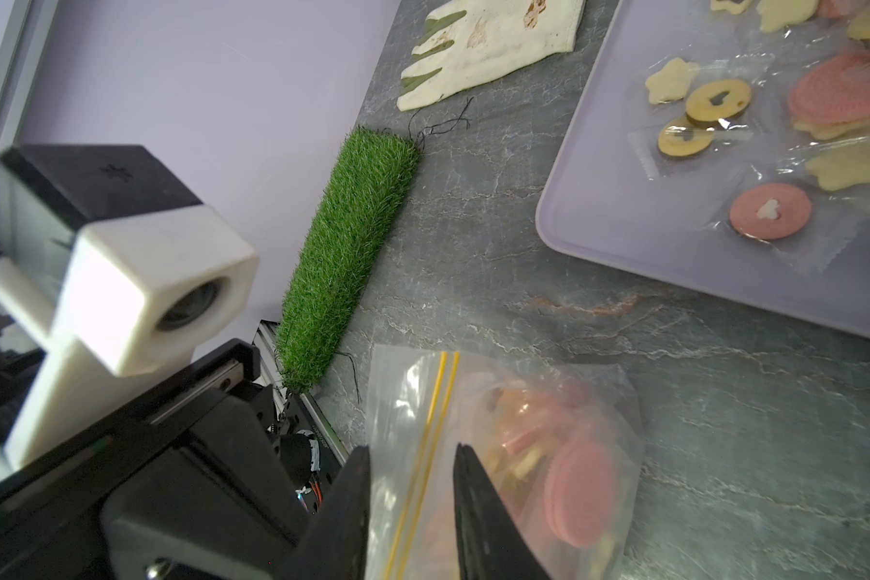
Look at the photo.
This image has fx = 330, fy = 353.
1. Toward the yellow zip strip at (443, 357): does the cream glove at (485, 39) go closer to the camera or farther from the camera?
closer
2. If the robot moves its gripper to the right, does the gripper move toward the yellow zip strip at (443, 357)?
yes
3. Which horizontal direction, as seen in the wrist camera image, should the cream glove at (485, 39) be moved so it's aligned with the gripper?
left
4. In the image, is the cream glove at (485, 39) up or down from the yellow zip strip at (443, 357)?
up
